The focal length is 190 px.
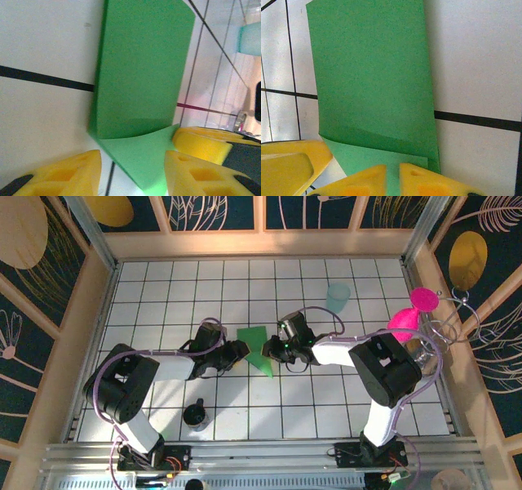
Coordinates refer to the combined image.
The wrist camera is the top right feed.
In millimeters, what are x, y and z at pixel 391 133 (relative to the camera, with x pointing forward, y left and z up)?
(110, 0, -20)

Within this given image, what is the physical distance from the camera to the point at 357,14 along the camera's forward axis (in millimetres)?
118

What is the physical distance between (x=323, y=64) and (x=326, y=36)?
0.021 m

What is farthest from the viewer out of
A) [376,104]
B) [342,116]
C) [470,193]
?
[342,116]

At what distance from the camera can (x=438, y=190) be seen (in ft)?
0.230

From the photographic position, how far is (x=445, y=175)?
0.095 metres

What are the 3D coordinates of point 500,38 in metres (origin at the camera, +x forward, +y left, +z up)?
(0.073, -0.041, 0.022)

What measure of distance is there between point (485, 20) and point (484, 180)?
6.6 cm

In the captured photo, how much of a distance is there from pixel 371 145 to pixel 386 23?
73 mm

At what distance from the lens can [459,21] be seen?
82mm

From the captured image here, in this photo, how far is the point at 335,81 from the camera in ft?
0.460

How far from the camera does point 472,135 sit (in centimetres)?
8.4

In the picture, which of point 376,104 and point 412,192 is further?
point 376,104

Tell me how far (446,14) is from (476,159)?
6.5 cm

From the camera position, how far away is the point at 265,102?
0.272 meters

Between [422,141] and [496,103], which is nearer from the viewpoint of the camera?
[496,103]

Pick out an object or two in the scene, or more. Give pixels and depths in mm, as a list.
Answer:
- paper [369, 67]: 116 mm

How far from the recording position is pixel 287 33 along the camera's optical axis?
19.3 centimetres
